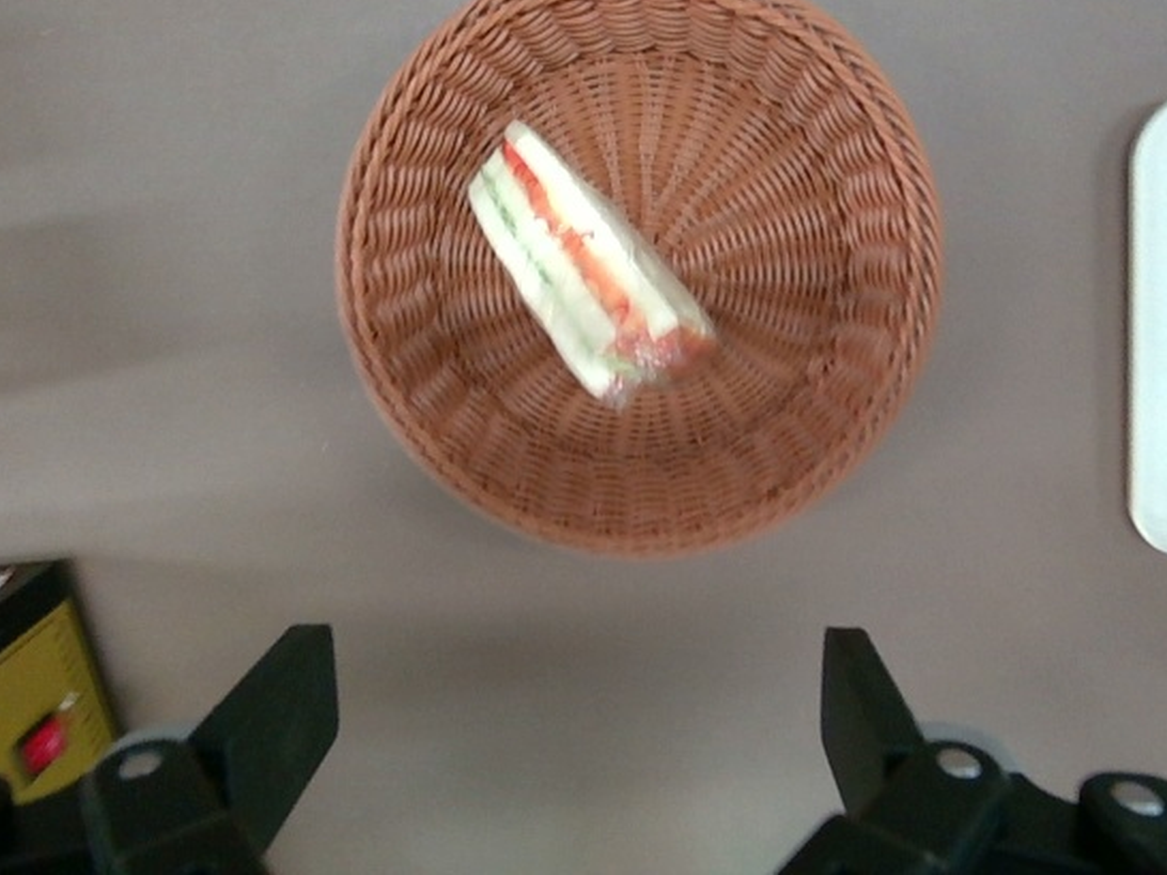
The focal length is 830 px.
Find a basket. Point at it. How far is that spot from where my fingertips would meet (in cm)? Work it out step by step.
Where the fingertips would meet: at (585, 638), depth ≈ 16.3 cm
Basket: at (813, 428), depth ≈ 44.1 cm
Forward = object depth − fingertip depth = 44.1 − 16.3 = 27.8 cm
Right of the fingertips ≈ 10.0 cm
Down from the fingertips ≈ -2.3 cm
Distance = √(forward² + right² + down²) = √(27.8² + 10.0² + (-2.3)²) = 29.6 cm
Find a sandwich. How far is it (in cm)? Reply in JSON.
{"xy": [582, 266], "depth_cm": 35.1}
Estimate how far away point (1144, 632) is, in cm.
51.7
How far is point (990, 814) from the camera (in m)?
0.095
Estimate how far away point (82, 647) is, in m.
0.500
